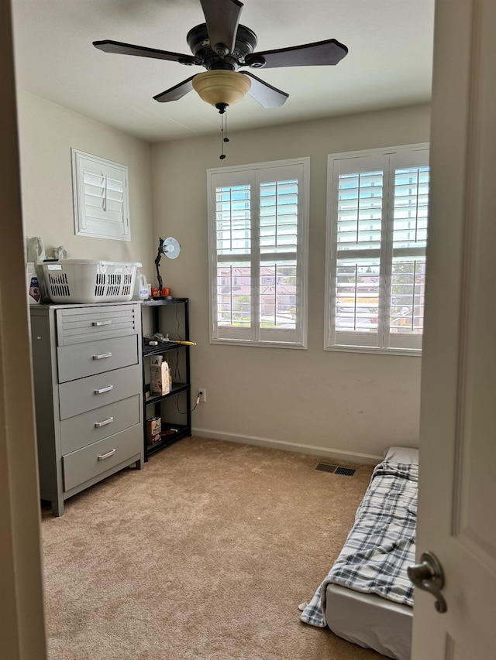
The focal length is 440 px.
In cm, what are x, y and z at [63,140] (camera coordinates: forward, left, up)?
(319, 135, 139)

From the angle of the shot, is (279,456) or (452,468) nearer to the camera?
(452,468)

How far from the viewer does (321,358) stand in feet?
11.8

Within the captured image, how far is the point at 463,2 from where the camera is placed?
0.64 metres

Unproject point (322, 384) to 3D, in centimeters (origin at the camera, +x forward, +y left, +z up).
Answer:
(362, -62, -46)

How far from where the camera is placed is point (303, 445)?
373 centimetres

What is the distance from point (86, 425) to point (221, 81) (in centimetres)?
221

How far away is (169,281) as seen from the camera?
4.13 meters

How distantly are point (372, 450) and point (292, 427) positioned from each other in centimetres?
68

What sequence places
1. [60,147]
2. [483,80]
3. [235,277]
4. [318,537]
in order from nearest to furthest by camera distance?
1. [483,80]
2. [318,537]
3. [60,147]
4. [235,277]

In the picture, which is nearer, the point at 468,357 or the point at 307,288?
the point at 468,357

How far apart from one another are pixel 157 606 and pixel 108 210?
289 cm

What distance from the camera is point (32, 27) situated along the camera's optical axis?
2.15 meters

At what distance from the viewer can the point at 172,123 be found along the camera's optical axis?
3.53 m

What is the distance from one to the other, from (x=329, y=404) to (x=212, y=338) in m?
1.19

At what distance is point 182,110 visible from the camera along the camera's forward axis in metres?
3.23

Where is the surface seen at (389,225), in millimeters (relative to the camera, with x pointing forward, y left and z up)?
(3250, -1053, 779)

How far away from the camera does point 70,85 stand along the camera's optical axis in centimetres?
280

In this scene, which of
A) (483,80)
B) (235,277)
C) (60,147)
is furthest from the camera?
(235,277)

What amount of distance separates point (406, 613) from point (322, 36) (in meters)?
2.71

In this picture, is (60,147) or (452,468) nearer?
(452,468)

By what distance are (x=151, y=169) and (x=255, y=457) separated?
2.79 meters

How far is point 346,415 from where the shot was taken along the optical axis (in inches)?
140
